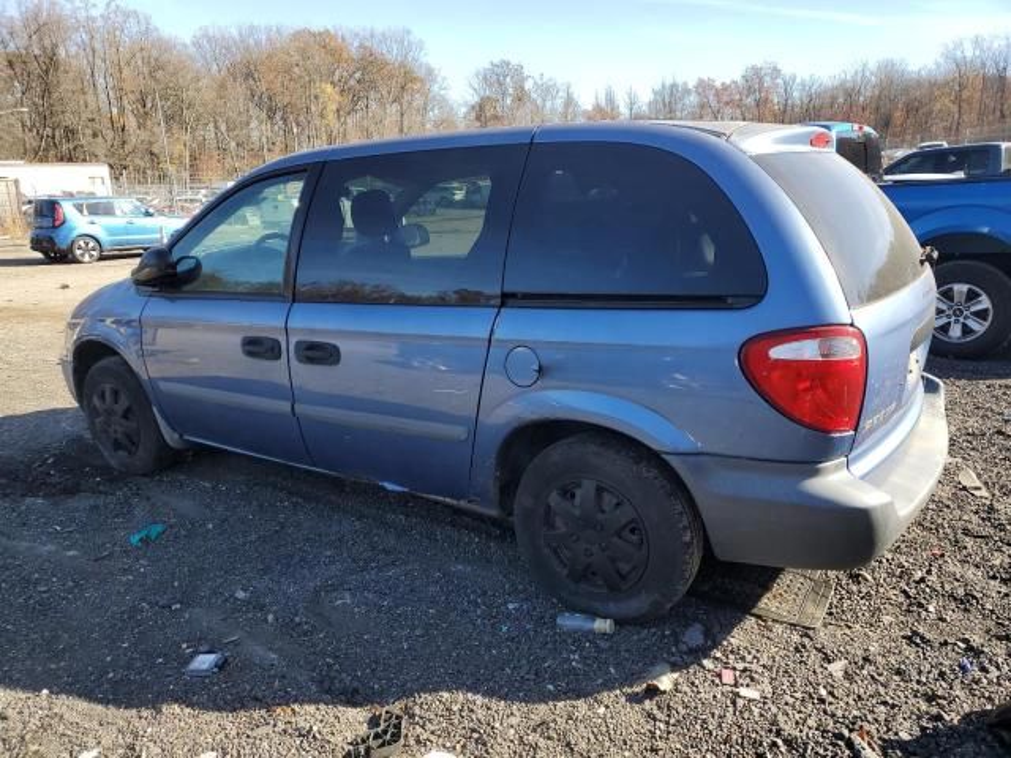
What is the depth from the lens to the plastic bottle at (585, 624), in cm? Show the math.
Edge pixels: (556, 620), (615, 626)
Actual size across the line of sight ≈ 23.1 cm
Size in pixels = √((615 − 556)² + (626 − 620)²) = 59 px
Focal length ≈ 800 px
Distance from the camera = focal length × actual size / size in pixels = 800 × 23.1 / 59 = 313.2 cm
